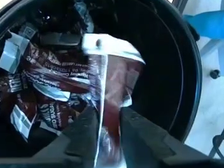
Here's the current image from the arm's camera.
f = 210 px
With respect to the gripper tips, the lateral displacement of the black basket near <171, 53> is 5 cm to the right.
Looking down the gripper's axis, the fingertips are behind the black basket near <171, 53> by 4 cm.
